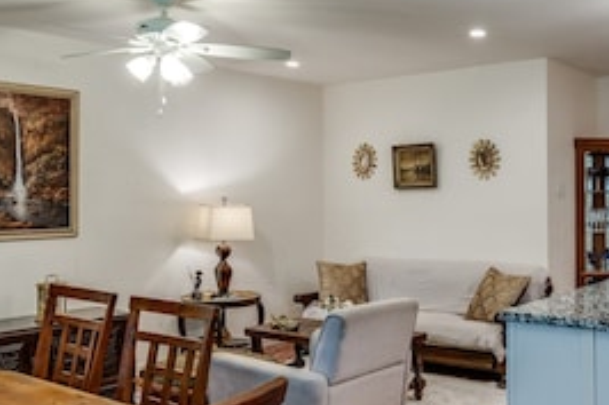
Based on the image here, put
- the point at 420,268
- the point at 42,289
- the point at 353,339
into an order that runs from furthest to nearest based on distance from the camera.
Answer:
the point at 420,268
the point at 42,289
the point at 353,339

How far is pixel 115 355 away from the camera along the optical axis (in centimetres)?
479

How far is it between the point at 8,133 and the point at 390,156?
2.99 meters

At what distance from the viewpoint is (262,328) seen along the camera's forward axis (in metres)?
4.47

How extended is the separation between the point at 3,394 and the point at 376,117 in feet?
15.0

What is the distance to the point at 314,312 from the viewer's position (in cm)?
555

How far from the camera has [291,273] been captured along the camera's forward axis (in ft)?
21.5

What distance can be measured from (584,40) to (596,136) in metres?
1.71

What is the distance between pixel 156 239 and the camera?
5.63 m

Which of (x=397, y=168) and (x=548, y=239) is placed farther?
(x=397, y=168)

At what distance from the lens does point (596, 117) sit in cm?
597

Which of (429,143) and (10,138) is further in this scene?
(429,143)

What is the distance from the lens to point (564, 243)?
17.8ft

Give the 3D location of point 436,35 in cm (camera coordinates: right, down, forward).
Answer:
(92, -115, 458)

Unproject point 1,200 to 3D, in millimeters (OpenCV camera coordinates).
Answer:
(-1814, -18, 4886)

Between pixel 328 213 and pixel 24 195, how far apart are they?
9.17 ft

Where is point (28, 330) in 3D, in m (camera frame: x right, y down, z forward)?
(-1.53, 0.75, 4.51)

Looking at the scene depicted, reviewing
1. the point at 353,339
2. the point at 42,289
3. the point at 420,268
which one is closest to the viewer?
the point at 353,339

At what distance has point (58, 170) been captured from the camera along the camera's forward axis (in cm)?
512

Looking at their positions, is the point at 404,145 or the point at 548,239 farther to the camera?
the point at 404,145

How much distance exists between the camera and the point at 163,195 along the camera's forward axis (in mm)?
5685

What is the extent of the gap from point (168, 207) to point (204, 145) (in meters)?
0.60

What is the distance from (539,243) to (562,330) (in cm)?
314
